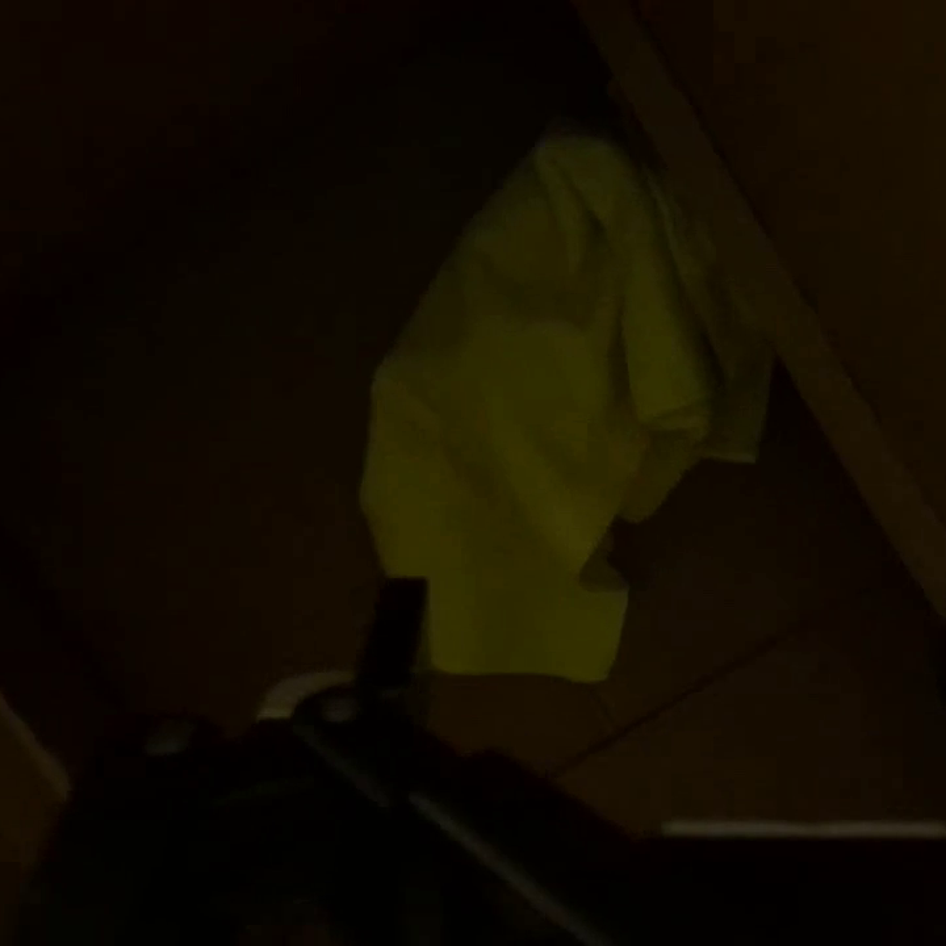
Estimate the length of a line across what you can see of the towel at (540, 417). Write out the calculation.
Actual span ≈ 12.1 cm
Edges: (405, 326), (662, 500)
Span in the image = √((662 - 405)² + (500 - 326)²) = 310 px
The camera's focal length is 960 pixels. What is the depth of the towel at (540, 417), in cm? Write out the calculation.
Depth = focal length × actual span / span in the image = 960 × 12.1 / 310 = 37.5 cm
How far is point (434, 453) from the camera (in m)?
0.38
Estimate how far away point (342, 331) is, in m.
0.40
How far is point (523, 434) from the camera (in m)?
0.36
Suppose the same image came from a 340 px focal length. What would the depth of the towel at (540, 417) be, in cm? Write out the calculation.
Depth = focal length × actual span / span in the image = 340 × 12.1 / 310 = 13.3 cm
